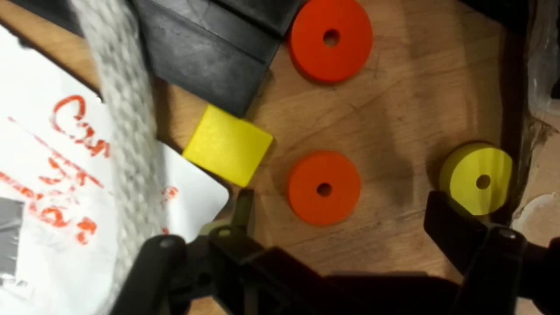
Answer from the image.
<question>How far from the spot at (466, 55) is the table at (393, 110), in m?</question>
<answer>About 0.042 meters.</answer>
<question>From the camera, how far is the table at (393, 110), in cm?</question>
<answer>About 15.6 centimeters.</answer>
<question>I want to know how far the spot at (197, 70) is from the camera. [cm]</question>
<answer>About 13.1 centimeters.</answer>
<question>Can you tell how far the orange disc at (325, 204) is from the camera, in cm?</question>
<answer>About 15.3 centimeters.</answer>
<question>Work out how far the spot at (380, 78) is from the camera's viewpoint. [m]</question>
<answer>About 0.152 meters.</answer>
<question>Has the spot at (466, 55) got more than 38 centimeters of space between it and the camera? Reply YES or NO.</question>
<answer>NO.</answer>
